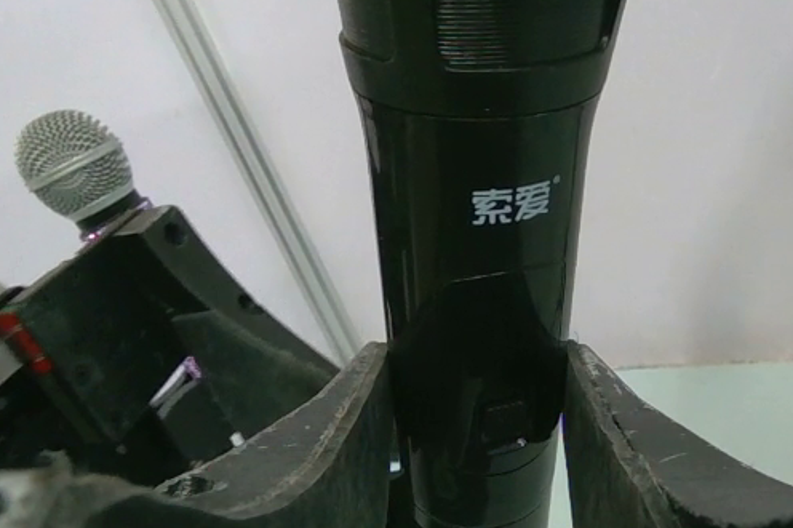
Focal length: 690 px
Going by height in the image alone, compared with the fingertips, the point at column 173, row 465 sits lower.
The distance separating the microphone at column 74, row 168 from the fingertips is 287 millimeters.
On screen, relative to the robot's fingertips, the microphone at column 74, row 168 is higher.
